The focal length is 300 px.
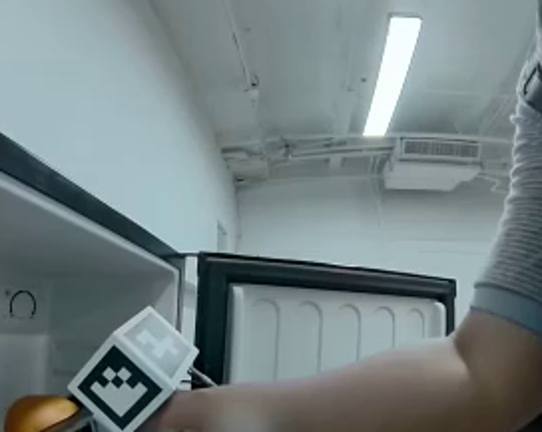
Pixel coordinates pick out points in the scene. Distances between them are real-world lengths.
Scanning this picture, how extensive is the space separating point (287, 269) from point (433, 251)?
358.1 centimetres

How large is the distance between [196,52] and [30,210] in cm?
242.1

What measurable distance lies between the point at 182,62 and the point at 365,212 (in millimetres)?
2528

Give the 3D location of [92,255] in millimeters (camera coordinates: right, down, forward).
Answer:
(-168, 34, 250)

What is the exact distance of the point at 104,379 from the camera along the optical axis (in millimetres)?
182

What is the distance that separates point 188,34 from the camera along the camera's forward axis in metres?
2.039

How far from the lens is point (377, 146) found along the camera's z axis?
3.316 m

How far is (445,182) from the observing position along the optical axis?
10.930 feet

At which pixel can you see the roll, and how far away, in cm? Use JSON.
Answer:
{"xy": [40, 421], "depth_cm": 18.2}

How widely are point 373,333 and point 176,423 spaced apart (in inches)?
12.21

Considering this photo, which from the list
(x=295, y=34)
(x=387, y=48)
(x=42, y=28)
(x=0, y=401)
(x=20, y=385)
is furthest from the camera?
(x=295, y=34)

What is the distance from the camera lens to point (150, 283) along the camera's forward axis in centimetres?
34.8

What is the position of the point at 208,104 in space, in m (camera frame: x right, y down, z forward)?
(-0.522, -1.024, 2.700)

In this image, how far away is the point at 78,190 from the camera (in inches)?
7.21

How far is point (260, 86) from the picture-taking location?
2.706 meters

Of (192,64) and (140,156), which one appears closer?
(140,156)

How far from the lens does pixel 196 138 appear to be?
250.6 centimetres

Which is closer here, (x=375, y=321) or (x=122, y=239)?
(x=122, y=239)
